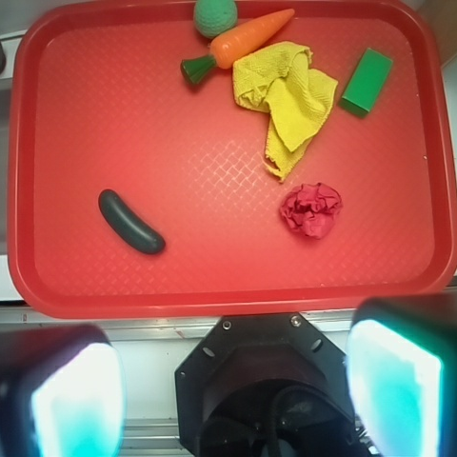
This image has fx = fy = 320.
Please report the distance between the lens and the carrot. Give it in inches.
About 10.7 inches
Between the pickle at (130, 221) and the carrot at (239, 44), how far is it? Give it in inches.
About 7.2 inches
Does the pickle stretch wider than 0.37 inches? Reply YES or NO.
YES
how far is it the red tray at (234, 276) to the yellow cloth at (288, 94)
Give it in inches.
About 6.6 inches
